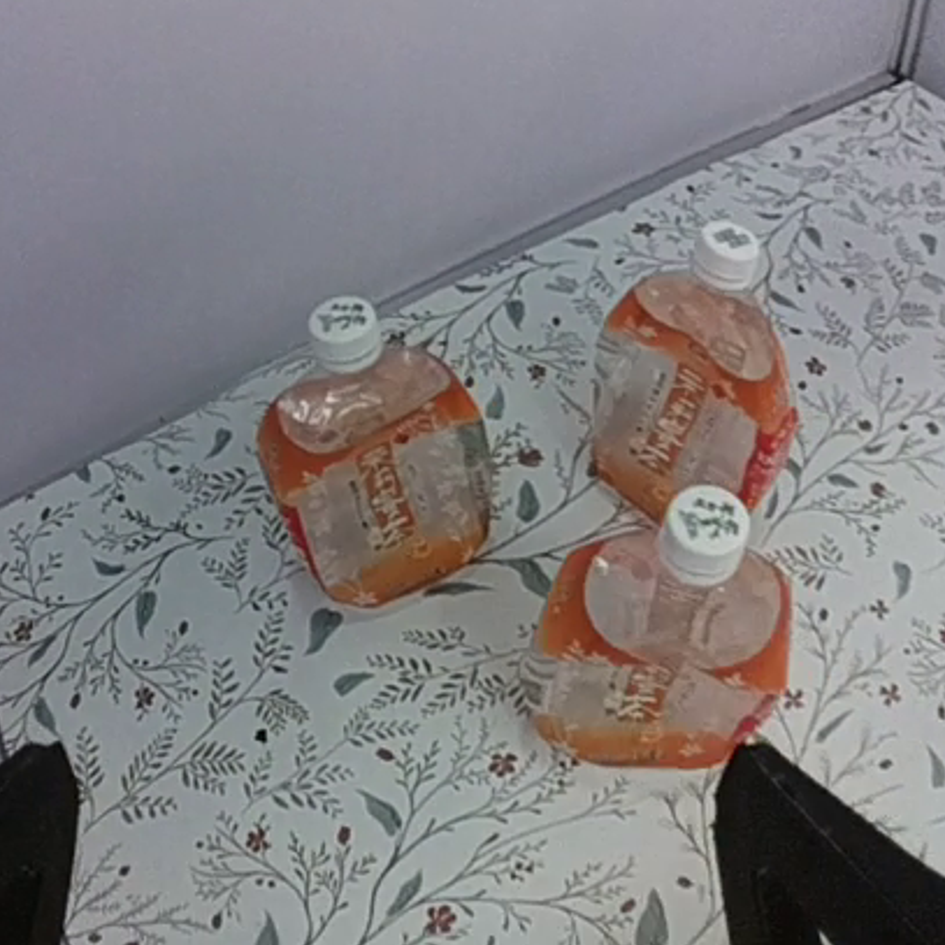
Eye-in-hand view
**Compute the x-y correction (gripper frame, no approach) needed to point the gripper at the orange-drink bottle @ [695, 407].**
Right: 153 millimeters / down: 83 millimeters

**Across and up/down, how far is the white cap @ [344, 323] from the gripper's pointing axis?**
Left: 21 millimeters / down: 29 millimeters

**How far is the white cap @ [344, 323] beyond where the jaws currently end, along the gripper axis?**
~252 millimeters

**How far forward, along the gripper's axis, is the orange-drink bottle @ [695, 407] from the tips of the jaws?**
~283 millimeters

